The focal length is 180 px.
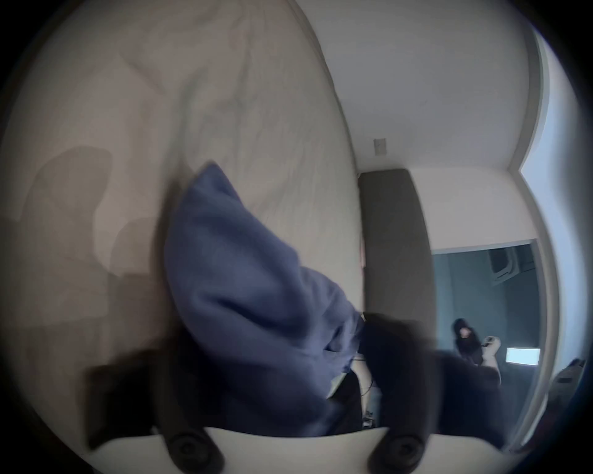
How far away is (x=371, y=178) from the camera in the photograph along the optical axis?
1406 millimetres

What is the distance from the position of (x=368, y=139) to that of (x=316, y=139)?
1189mm

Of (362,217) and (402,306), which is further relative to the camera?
(362,217)

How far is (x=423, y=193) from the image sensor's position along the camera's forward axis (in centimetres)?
119.4

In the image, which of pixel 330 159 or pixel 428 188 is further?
pixel 428 188

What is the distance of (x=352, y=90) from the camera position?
87.9 centimetres

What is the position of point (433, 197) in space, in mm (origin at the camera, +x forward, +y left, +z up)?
(1145, -1138, 336)

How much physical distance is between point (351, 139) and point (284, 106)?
131.5cm

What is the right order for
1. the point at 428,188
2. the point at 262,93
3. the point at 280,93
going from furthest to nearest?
the point at 428,188
the point at 280,93
the point at 262,93

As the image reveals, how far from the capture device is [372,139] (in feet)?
3.94

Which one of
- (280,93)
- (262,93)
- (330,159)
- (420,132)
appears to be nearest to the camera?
(262,93)

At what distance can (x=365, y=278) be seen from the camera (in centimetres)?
106.1

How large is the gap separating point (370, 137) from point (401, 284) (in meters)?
1.14

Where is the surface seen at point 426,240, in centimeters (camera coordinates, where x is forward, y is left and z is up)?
(98.4, -88.7, -1.7)

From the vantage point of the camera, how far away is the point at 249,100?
128 mm

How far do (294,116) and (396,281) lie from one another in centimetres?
107.1

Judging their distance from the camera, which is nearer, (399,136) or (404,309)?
(404,309)

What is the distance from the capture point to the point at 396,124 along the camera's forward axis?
1.02 metres

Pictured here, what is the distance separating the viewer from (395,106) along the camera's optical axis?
89.5 cm

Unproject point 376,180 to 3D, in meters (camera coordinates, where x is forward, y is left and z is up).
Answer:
(1.376, -0.693, 0.503)

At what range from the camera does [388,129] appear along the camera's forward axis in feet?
3.55

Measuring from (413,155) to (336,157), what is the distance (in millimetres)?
1207

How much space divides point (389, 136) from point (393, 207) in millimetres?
585
